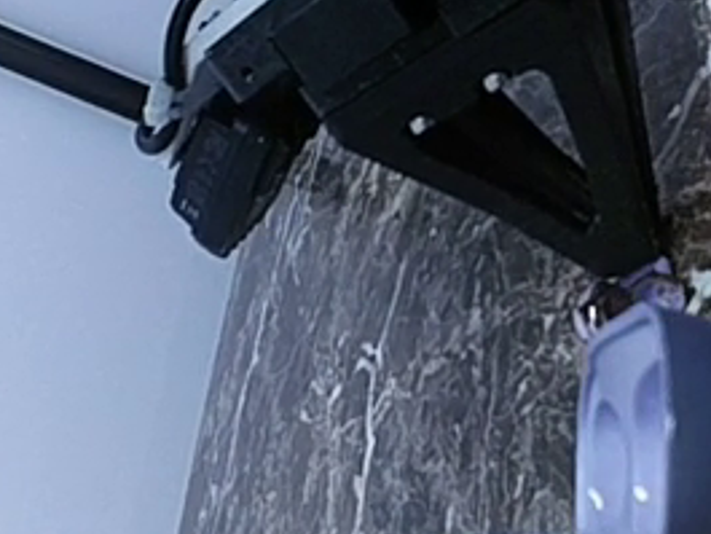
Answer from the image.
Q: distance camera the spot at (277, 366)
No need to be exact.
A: 22 inches
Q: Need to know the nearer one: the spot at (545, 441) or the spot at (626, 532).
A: the spot at (626, 532)
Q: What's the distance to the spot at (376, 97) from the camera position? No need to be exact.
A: 8 inches
